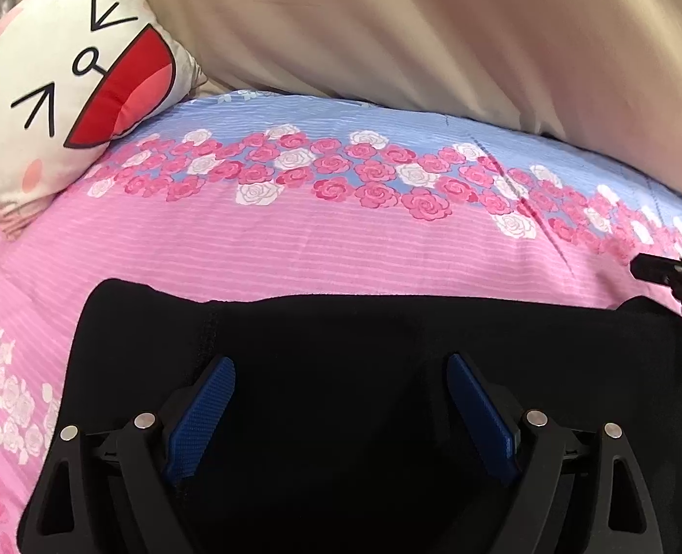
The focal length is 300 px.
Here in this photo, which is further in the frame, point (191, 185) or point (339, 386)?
point (191, 185)

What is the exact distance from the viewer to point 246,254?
175 mm

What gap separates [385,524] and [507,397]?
63 mm

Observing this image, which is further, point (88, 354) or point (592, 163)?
point (592, 163)

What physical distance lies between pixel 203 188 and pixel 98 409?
0.601 feet

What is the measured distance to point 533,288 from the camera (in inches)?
6.32

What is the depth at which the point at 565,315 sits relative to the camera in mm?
125

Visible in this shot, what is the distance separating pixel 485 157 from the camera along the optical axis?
263 mm

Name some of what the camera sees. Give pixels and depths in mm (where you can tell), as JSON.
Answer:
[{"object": "beige curtain", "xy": [438, 28], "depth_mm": 216}, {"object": "white cartoon-face pillow", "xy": [63, 105]}, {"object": "pink rose-print bedspread", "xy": [341, 252], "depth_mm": 177}, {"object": "black pants", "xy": [341, 334], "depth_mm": 126}]

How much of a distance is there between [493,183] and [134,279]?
0.29m

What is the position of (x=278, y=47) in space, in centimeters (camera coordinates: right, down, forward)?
(-7.4, -27.1, 27.8)

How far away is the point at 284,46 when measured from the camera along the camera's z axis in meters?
0.28

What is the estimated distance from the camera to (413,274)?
0.17m

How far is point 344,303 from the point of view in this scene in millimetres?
133

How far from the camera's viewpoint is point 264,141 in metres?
0.27

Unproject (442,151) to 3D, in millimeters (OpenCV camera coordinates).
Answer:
(99, -122, 266)

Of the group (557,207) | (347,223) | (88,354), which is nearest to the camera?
(88,354)

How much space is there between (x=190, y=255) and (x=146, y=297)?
1.95 inches
